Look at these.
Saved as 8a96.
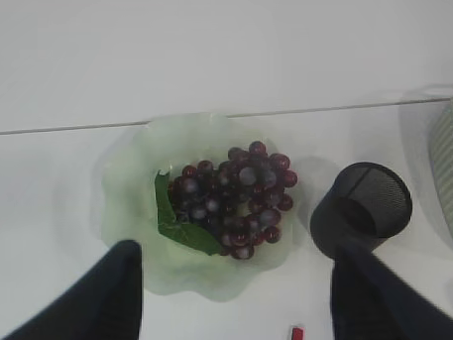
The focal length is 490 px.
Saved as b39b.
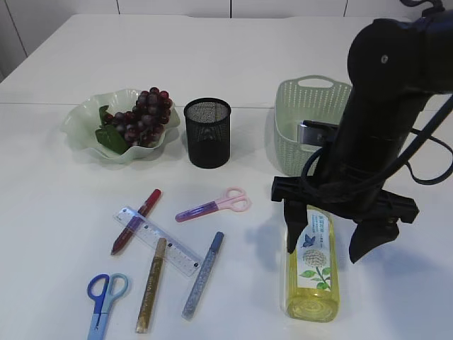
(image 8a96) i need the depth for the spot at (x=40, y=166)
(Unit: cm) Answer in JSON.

{"value_cm": 59.1}

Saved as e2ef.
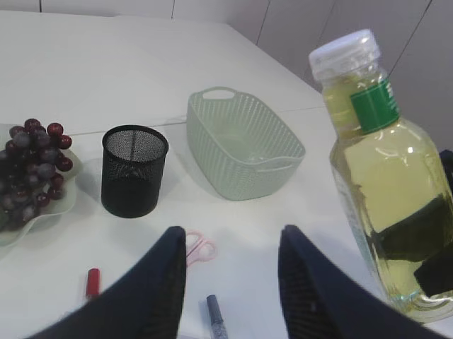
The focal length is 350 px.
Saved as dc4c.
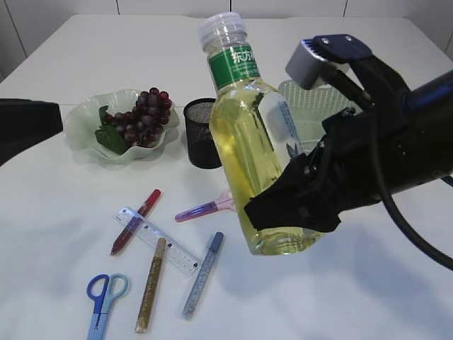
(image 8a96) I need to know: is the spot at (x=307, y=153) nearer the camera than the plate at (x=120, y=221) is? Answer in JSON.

{"value": false}

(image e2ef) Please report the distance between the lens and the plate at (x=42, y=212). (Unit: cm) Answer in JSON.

{"value_cm": 41.2}

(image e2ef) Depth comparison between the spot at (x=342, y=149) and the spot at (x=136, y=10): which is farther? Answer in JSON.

{"value": "spot at (x=136, y=10)"}

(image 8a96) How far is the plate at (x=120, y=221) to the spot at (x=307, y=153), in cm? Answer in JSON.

{"value_cm": 25.4}

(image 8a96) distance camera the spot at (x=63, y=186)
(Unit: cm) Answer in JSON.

{"value_cm": 58.4}

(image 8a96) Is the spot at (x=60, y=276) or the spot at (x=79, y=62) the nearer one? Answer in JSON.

{"value": "spot at (x=60, y=276)"}

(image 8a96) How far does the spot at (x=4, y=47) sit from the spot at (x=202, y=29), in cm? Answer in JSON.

{"value_cm": 27.2}

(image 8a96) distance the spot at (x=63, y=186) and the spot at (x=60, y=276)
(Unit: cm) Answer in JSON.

{"value_cm": 10.6}

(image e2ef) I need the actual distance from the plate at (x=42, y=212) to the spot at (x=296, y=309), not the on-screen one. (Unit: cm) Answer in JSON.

{"value_cm": 39.4}

